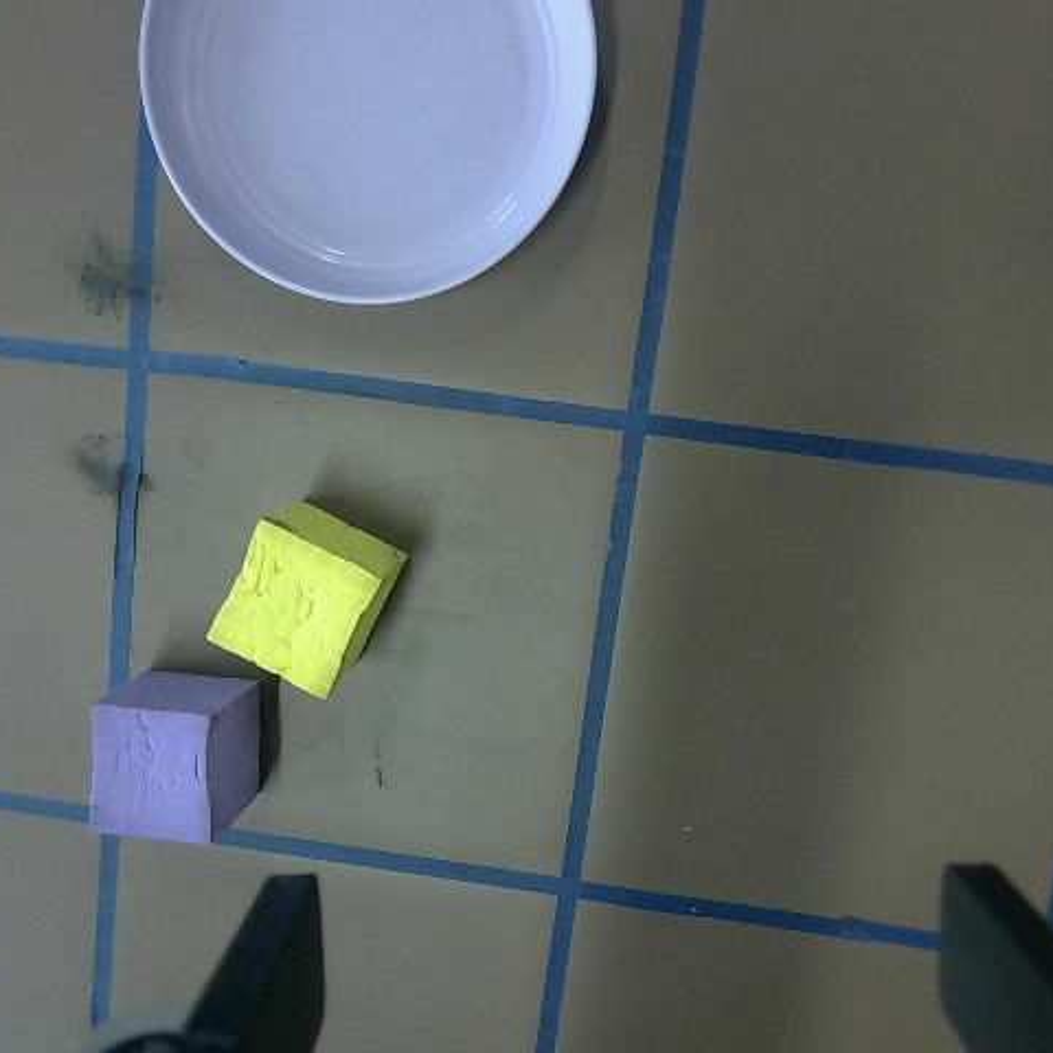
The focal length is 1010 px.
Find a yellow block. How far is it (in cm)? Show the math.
Pixel: (308, 599)
Edge pixels: (268, 671), (343, 520)
Size in pixels = sqrt((343 - 268)^2 + (671 - 520)^2) = 169 px
Physical size: about 7.8 cm
Depth = focal length * physical size / size in pixels = 1010 * 7.8 / 169 = 46.6 cm
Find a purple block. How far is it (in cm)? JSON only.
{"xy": [178, 755], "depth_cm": 45.6}
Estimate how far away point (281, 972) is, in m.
0.12
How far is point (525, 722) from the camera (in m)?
0.50
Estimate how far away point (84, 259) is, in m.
0.48
